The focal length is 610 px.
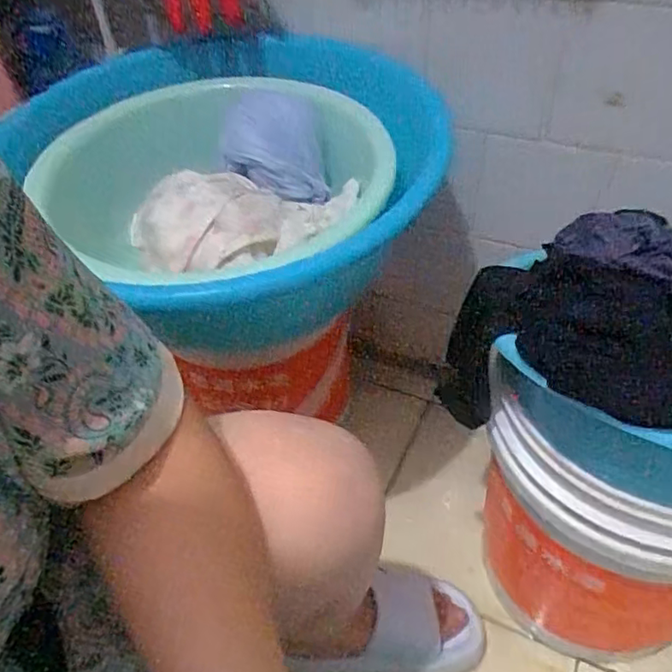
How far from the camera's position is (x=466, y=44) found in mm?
658

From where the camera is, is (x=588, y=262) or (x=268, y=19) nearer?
(x=588, y=262)

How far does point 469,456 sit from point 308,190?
1.503ft

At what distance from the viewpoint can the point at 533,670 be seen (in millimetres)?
729

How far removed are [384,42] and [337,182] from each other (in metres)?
0.24

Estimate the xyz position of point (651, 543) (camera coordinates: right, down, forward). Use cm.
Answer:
(25.4, 16.7, 48.7)

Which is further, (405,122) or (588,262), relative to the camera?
(405,122)

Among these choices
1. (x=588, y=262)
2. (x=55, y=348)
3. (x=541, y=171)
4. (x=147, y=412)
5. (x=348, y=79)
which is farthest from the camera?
(x=541, y=171)

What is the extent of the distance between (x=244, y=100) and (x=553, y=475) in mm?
527

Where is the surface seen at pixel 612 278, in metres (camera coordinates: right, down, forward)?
(0.250, -0.052, 0.547)

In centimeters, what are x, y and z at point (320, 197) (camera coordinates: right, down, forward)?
(-1.8, -15.4, 67.3)

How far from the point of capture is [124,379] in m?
0.30

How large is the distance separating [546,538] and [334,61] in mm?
561

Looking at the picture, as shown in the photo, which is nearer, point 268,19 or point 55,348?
point 55,348

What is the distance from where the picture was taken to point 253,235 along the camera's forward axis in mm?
588

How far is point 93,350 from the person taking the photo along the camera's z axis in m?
0.28

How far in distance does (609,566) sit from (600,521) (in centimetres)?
6.1

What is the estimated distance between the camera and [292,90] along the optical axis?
71.4cm

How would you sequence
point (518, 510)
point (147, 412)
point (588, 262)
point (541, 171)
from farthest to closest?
point (541, 171) > point (518, 510) > point (588, 262) > point (147, 412)

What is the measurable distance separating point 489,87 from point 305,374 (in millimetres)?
405

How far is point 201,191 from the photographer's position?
0.62 metres

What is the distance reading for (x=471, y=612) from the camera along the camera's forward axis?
0.75 m

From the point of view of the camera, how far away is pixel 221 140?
2.305ft
